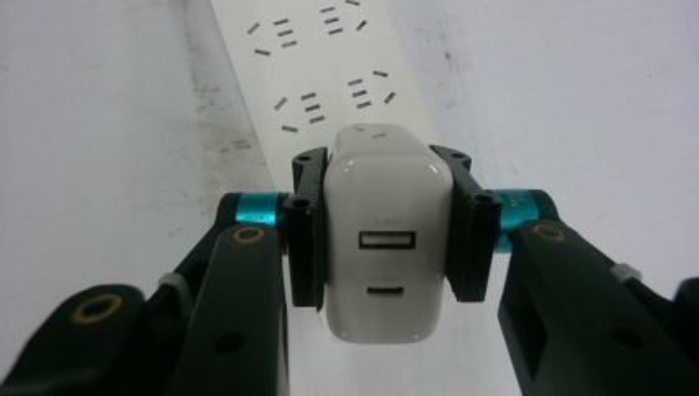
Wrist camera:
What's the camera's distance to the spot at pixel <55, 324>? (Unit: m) About 0.052 m.
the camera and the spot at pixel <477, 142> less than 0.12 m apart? No.
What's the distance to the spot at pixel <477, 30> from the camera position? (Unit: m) About 0.230 m.
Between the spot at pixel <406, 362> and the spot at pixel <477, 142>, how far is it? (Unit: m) About 0.134 m.
